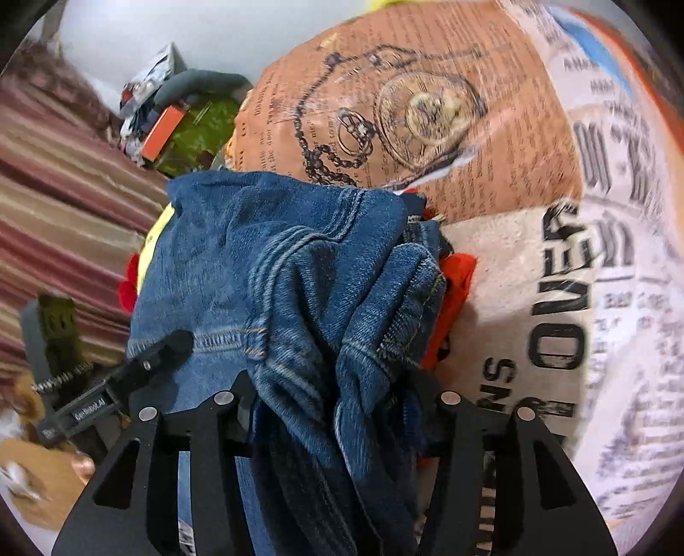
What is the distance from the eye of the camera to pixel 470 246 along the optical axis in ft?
0.473

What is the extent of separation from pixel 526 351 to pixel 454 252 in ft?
0.256

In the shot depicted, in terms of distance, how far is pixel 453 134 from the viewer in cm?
17.3

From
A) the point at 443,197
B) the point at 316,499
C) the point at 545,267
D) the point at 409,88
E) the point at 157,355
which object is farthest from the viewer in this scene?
the point at 409,88

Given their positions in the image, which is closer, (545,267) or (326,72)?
(545,267)

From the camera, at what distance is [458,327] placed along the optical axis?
0.133 m

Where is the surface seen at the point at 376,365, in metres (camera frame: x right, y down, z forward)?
(0.013, 0.024, 0.075)

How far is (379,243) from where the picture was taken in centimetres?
8.8

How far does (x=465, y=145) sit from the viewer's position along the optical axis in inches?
6.44

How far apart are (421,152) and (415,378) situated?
19.2 centimetres

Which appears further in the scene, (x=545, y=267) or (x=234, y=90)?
(x=234, y=90)

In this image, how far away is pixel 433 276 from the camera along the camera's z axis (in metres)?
0.086

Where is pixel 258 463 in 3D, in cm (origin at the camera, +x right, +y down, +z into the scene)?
(-2.4, 5.9, 6.8)

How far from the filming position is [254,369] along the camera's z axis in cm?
7.5

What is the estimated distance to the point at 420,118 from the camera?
199 mm

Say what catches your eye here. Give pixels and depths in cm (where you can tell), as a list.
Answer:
- newspaper-print sheet [491,170]: 14.5 cm
- striped cloth [56,213]
- jeans [265,256]
- orange cloth [452,299]: 12.5 cm

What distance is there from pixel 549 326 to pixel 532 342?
0.011m

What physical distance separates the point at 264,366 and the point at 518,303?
116 mm
